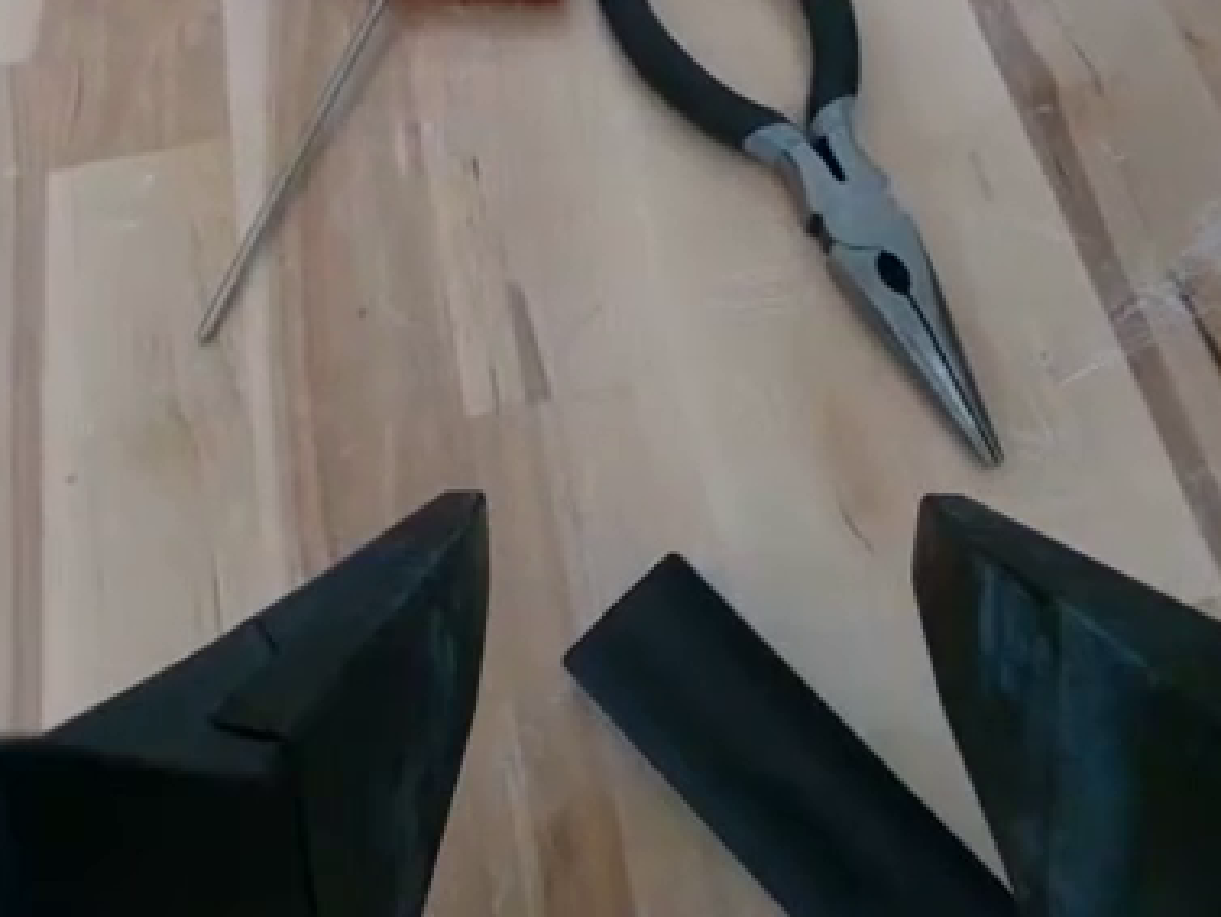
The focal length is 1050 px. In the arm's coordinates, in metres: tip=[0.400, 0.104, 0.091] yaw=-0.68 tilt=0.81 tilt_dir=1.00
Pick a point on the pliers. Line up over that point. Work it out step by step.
Pliers: pixel (814, 134)
Going straight down, the gripper lands at: (721, 652)
Error right in the image ≈ 0.024 m
Error up in the image ≈ 0.110 m
Image right, in the arm's axes = (cos(yaw), sin(yaw)) = (cos(-0.68), sin(-0.68)) = (0.778, -0.629)
Image up, in the arm's axes = (-sin(yaw), cos(yaw)) = (0.629, 0.778)
Move = error right × image right + error up × image up = 0.024 × (0.778, -0.629) + 0.110 × (0.629, 0.778) = (0.088, 0.070) m
Goal = tip + move = (0.400, 0.104) + (0.088, 0.070) = (0.488, 0.174) m
Distance to move = √(0.088² + 0.070²) = 0.112 m
Lined up to begin with (within 0.02 m)? 0.112 ≥ 0.02, so no
